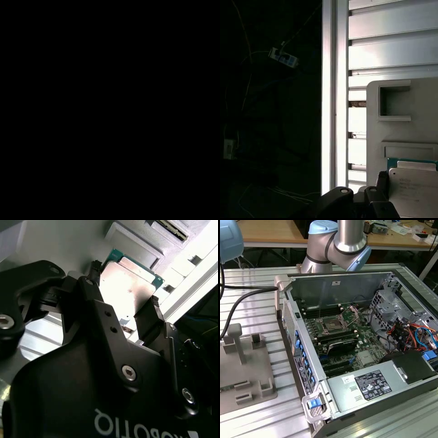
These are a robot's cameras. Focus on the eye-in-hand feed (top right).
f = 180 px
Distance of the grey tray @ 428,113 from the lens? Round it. 17 cm.
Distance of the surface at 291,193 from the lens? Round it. 115 cm.
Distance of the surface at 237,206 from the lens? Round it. 137 cm.
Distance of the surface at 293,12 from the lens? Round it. 121 cm.
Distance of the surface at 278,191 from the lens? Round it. 120 cm.
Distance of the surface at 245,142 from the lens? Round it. 137 cm.
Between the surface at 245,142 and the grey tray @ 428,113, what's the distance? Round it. 142 cm.
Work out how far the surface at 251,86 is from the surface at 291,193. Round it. 82 cm.
